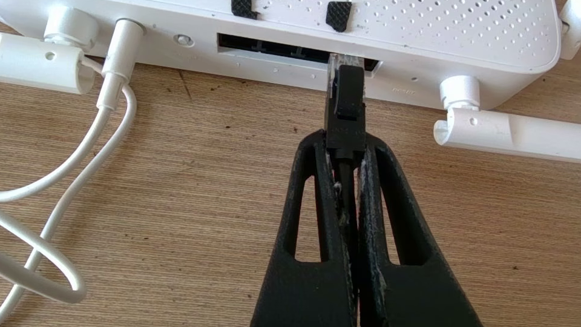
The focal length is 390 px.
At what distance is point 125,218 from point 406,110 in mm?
120

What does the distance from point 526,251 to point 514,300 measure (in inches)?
0.84

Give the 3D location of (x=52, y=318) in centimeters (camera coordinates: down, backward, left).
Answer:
(4.9, -12.6, 7.4)

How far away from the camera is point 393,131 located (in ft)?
0.543

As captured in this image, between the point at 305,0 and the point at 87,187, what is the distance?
0.099 metres

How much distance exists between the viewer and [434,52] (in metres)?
0.134

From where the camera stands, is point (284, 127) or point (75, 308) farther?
point (284, 127)

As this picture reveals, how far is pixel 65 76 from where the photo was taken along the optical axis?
4.75 inches

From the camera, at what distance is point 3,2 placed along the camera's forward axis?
12.9 cm

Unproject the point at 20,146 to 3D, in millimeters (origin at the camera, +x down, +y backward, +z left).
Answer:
(-6, -141, 94)

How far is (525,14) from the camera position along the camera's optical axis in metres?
0.142

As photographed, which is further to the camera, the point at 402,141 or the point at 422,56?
the point at 402,141

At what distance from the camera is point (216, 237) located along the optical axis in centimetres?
14.1

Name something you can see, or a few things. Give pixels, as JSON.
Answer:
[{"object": "thick black ethernet cable", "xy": [347, 102]}]

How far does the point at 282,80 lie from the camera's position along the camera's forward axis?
0.515 ft

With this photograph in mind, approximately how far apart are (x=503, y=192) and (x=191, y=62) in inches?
5.49

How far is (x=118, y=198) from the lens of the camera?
140 millimetres

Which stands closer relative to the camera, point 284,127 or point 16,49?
point 16,49
